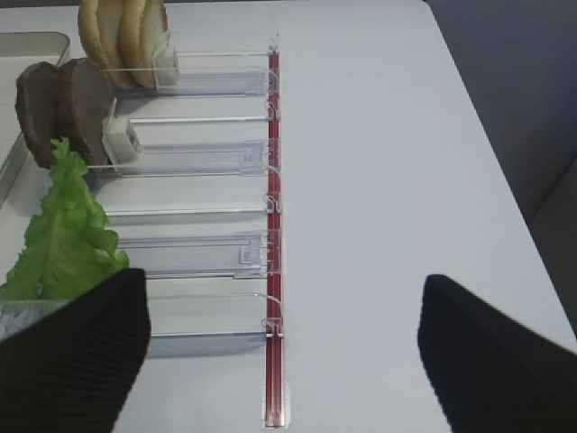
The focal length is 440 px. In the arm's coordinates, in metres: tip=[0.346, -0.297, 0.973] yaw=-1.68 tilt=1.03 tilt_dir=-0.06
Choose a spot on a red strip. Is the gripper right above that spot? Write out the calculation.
Red strip: at (275, 343)
Where the gripper would land: (311, 424)
Gap right in the image ~ -0.022 m
Gap up in the image ~ 0.049 m
Image right, in the arm's axes = (cos(yaw), sin(yaw)) = (cos(-1.68), sin(-1.68)) = (-0.109, -0.994)
Image up, in the arm's axes = (-sin(yaw), cos(yaw)) = (0.994, -0.109)
Move = gap right * image right + gap up * image up = -0.022 * (-0.109, -0.994) + 0.049 * (0.994, -0.109) = (0.051, 0.017) m
Target = tip + move = (0.346, -0.297) + (0.051, 0.017) = (0.397, -0.280) m
Distance to move = sqrt(0.051**2 + 0.017**2) = 0.054 m
Lined up (within 0.02 m)? 0.054 >= 0.02, so no
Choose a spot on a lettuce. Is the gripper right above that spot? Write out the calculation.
Lettuce: at (68, 254)
Where the gripper would land: (311, 424)
Gap right in the image ~ -0.146 m
Gap up in the image ~ 0.088 m
Image right, in the arm's axes = (cos(yaw), sin(yaw)) = (cos(-1.68), sin(-1.68)) = (-0.109, -0.994)
Image up, in the arm's axes = (-sin(yaw), cos(yaw)) = (0.994, -0.109)
Move = gap right * image right + gap up * image up = -0.146 * (-0.109, -0.994) + 0.088 * (0.994, -0.109) = (0.103, 0.136) m
Target = tip + move = (0.346, -0.297) + (0.103, 0.136) = (0.449, -0.161) m
Distance to move = sqrt(0.103**2 + 0.136**2) = 0.171 m
Lined up (within 0.02 m)? 0.171 >= 0.02, so no
